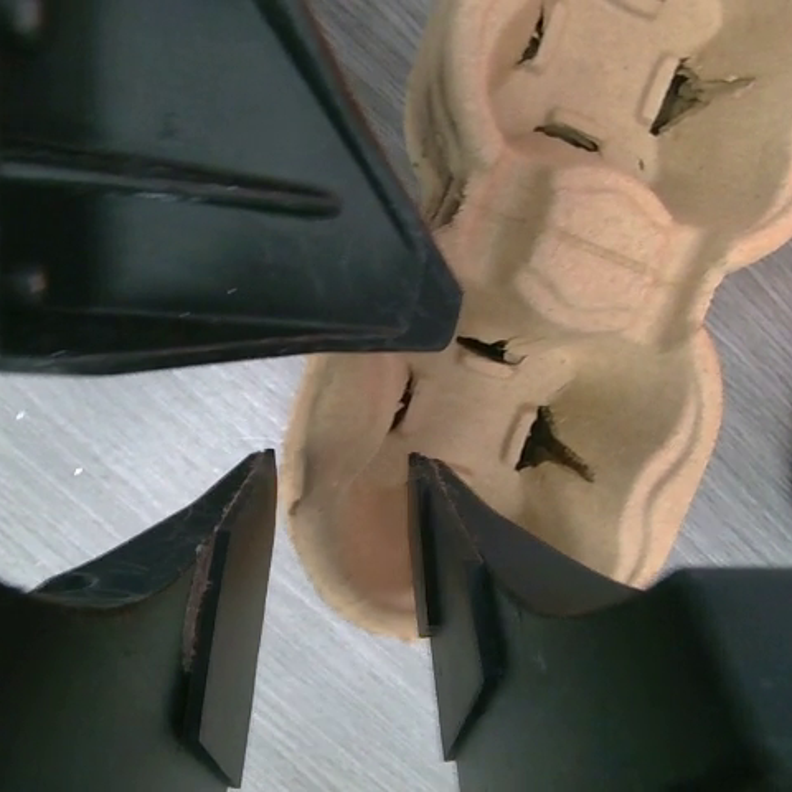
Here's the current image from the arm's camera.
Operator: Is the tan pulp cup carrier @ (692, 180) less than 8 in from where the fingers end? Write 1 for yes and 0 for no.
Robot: 1
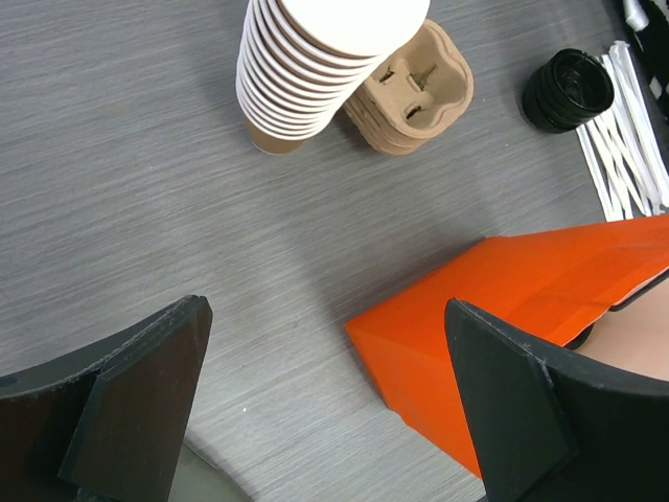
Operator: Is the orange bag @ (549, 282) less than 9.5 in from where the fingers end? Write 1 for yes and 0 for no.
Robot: 1
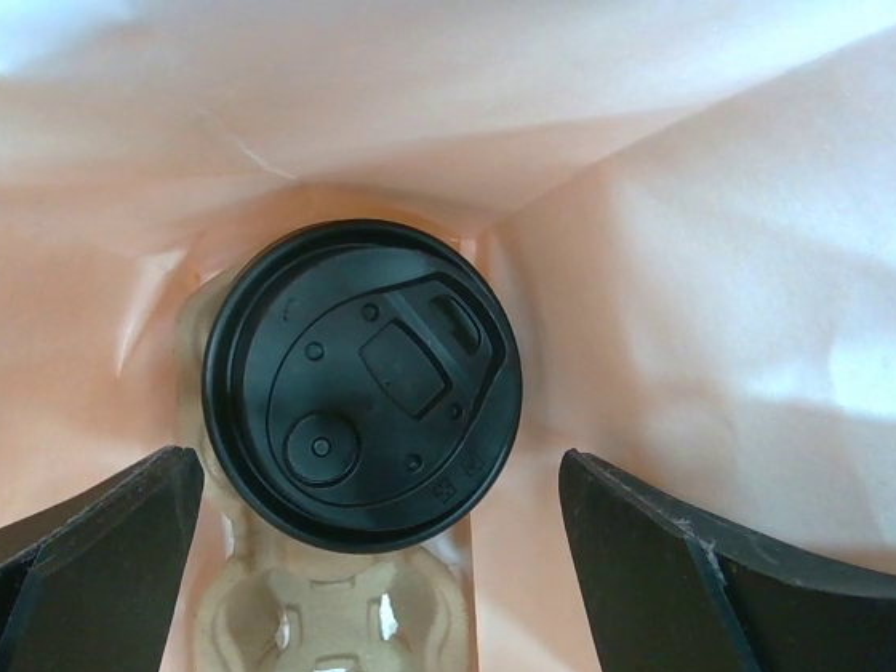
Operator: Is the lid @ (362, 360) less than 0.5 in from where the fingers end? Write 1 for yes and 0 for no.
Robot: 0
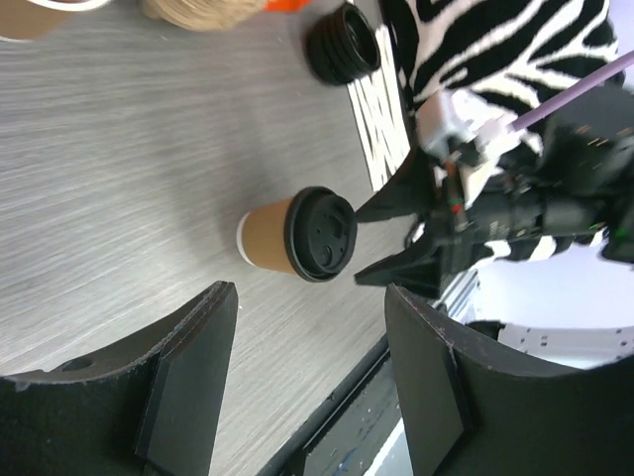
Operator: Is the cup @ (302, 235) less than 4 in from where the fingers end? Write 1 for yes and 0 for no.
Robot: 0
